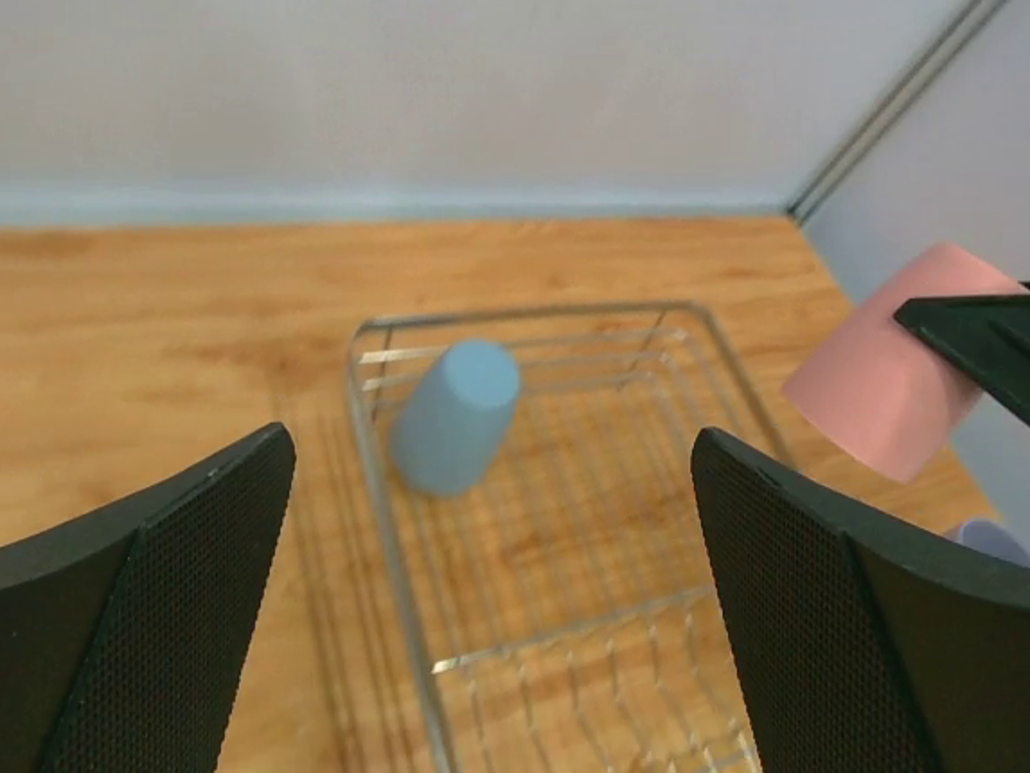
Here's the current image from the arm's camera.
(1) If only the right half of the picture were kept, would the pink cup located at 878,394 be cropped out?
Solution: No.
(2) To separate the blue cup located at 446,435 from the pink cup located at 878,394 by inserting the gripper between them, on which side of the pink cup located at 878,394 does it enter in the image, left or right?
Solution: Left.
